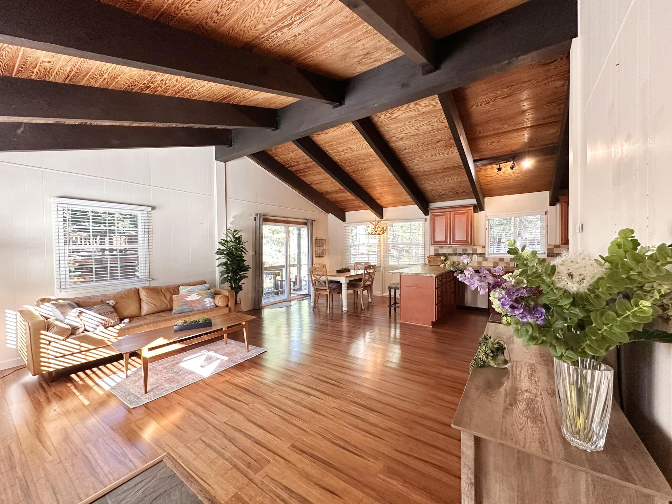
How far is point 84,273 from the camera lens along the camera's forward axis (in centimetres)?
382

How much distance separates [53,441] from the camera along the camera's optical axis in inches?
77.9

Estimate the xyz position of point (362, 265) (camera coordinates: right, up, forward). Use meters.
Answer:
(0.74, -0.37, 7.44)

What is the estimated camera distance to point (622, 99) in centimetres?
87

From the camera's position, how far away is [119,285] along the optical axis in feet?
13.7

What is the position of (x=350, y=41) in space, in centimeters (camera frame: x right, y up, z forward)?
(13, 188, 237)

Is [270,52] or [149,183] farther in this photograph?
[149,183]

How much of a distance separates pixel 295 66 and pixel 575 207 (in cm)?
271

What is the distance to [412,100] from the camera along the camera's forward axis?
2.84 m

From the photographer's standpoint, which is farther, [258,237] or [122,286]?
[258,237]

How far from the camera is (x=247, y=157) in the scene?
5906 mm

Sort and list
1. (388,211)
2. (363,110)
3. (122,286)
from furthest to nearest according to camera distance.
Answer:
(388,211) > (122,286) > (363,110)

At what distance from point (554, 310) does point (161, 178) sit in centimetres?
543

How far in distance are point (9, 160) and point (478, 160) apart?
22.0 feet

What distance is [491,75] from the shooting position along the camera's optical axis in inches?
95.5

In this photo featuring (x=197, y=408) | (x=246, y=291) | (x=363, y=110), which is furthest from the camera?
(x=246, y=291)

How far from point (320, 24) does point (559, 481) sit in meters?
2.89

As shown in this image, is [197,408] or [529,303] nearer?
[529,303]

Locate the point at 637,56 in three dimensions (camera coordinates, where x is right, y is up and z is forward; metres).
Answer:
(0.86, 0.56, 0.75)

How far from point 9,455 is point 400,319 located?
4.62 metres

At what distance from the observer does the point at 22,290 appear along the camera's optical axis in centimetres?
333

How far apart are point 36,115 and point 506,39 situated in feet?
13.4

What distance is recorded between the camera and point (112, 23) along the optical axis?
68.5 inches
